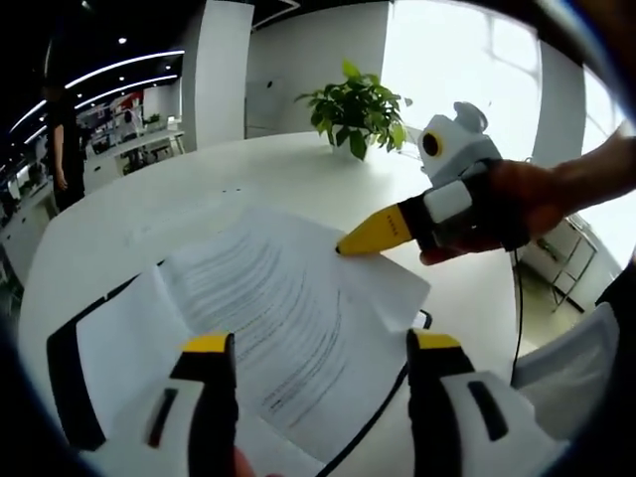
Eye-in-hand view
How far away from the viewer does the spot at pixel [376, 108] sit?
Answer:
~56.3 centimeters.
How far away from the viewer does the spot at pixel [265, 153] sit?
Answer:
~72.3 centimeters.
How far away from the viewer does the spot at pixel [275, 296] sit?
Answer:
~21.6 centimeters.
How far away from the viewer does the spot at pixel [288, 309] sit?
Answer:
~20.4 centimeters.
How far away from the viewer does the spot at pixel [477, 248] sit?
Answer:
~14.3 centimeters.
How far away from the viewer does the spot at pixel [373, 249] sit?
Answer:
~13.6 centimeters.
